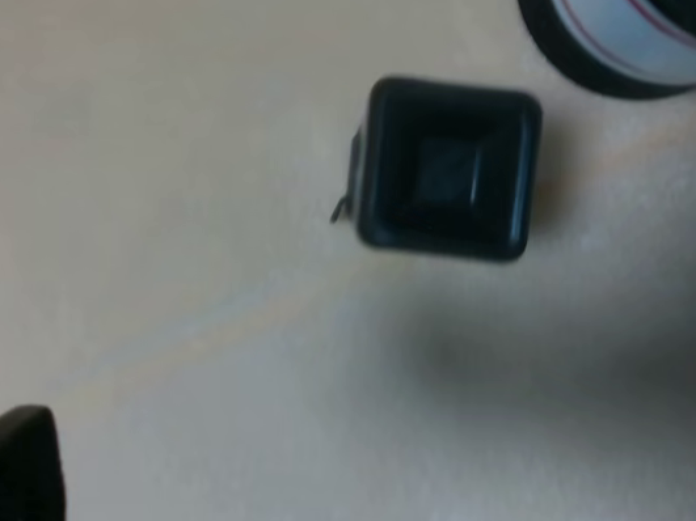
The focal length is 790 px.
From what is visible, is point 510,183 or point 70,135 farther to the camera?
point 70,135

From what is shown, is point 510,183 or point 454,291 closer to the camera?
point 510,183

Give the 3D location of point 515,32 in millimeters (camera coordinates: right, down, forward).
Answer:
(55, -75, 261)

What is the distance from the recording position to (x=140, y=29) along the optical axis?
0.852 ft

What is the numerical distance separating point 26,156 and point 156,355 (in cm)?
7.8

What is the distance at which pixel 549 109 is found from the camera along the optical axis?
0.263 m

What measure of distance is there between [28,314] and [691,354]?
22.1cm

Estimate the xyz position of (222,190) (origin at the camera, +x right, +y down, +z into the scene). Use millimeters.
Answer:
(-42, -23, 263)

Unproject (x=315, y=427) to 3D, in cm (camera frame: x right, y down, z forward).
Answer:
(-1.1, 5.6, 26.9)

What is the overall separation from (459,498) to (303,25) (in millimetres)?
166

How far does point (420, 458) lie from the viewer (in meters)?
0.270

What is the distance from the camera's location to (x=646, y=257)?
26.6cm

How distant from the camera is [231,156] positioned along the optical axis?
26.3cm

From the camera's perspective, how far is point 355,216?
0.640ft

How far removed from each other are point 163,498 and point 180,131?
0.403 feet

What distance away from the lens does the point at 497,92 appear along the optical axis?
0.188 metres

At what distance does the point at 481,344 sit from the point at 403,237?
0.092 meters

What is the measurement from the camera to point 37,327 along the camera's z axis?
0.872ft

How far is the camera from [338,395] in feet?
0.880

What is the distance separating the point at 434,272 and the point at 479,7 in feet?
0.289

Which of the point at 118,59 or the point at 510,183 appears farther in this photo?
the point at 118,59
